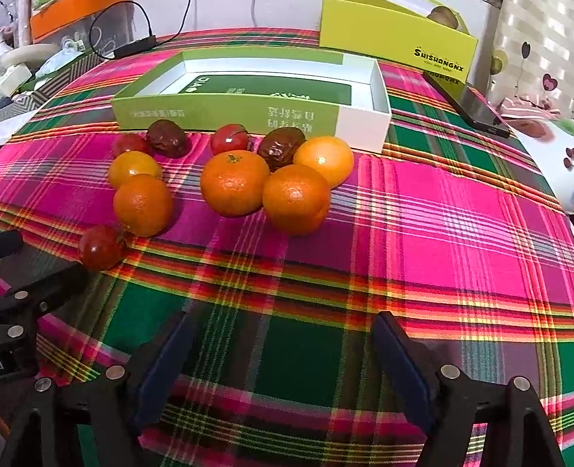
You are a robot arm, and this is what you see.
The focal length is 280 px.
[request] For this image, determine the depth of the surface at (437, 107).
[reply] 10.9 inches
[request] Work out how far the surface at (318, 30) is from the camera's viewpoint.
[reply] 21.3 inches
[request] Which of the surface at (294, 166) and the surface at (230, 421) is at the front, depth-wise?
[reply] the surface at (230, 421)
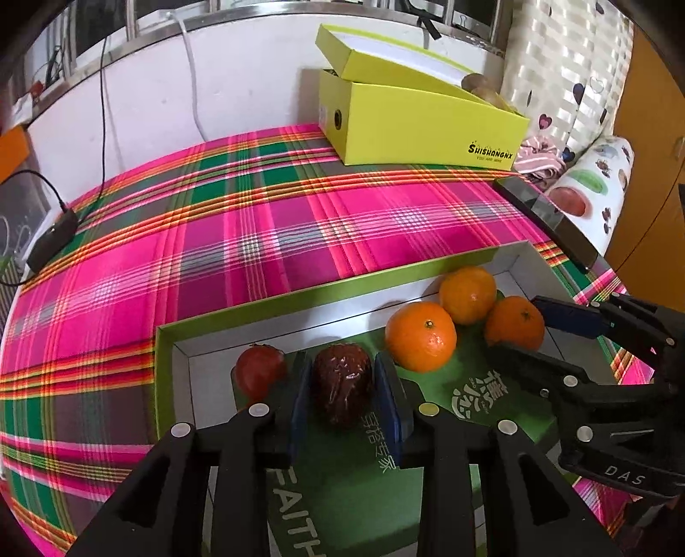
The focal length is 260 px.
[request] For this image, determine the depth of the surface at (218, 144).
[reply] 12.2 inches
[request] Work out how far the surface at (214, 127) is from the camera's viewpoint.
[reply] 13.7 inches
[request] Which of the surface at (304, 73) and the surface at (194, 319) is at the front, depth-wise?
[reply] the surface at (194, 319)
